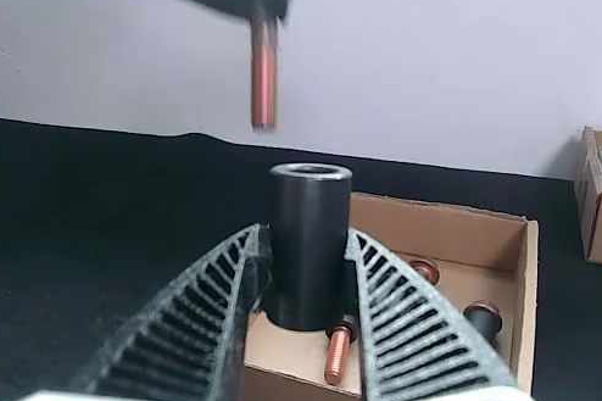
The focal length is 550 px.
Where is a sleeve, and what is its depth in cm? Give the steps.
Location: (310, 234)
Opposite edges: (271, 244), (345, 250)
Size in the image = √((345 − 271)² + (250 − 244)²) = 74 px
Actual size ≈ 1.7 cm
Depth = focal length × actual size / size in the image = 550 × 1.7 / 74 = 12.6 cm
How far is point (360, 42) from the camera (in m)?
0.457
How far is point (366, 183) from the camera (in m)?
0.459
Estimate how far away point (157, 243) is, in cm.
39.2
